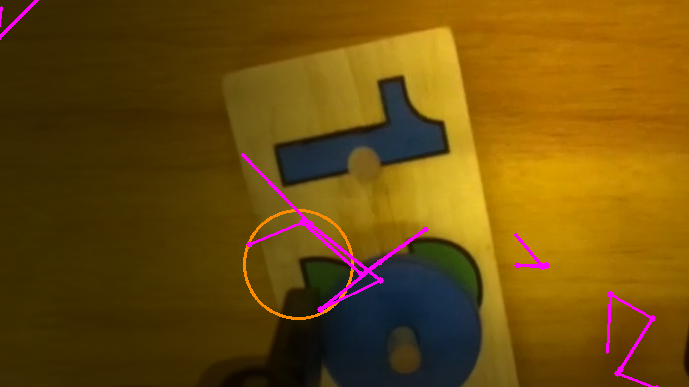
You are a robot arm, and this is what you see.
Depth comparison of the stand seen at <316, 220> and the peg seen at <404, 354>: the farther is the stand.
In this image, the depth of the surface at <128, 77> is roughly 17.3 centimetres.
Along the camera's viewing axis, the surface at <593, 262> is 17.8 centimetres out.
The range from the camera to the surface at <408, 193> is 17.3 centimetres.
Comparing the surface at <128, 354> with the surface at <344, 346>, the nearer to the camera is the surface at <344, 346>.
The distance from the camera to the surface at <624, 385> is 18.3 centimetres.
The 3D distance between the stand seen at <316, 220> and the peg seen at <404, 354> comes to 4.3 centimetres.
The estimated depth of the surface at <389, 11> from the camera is 17.1 centimetres.
